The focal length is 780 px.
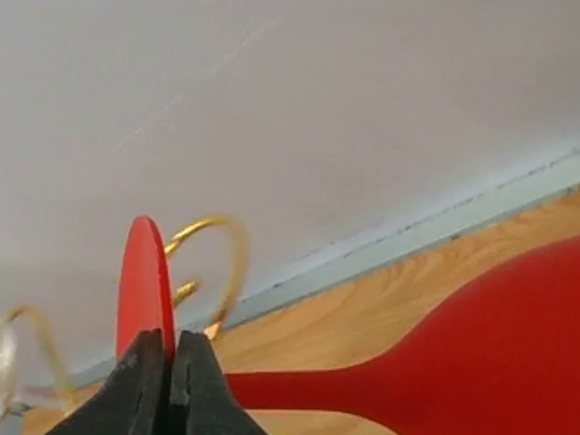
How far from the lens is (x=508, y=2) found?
43.7 cm

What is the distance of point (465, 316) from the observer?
175 mm

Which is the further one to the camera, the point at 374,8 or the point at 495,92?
the point at 495,92

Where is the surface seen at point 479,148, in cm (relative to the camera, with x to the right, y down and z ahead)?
(13.1, -4.8, 56.3)

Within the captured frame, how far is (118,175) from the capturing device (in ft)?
1.92

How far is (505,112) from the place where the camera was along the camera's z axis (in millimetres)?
526

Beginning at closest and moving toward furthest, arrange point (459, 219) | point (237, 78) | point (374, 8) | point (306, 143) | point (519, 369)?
point (519, 369), point (374, 8), point (237, 78), point (306, 143), point (459, 219)

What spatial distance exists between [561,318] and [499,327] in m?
0.01

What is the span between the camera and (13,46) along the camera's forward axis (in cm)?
45.6

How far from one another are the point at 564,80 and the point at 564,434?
0.38m

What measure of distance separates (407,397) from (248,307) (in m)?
0.61

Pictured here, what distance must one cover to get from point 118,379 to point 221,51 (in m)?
0.38

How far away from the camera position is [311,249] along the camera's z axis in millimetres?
700

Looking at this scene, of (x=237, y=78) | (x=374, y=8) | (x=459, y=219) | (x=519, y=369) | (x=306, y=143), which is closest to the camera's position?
(x=519, y=369)

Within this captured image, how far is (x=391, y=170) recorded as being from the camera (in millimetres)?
587

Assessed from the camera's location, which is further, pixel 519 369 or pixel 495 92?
pixel 495 92

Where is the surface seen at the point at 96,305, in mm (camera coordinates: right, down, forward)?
(-207, 94, 809)

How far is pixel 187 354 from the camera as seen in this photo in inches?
4.95

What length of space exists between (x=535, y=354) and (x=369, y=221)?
1.617 ft

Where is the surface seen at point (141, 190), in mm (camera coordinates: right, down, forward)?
(-118, -21, 605)

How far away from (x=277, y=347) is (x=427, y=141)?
0.26 meters

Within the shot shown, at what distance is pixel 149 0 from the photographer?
428 mm

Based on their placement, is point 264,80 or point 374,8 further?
point 264,80
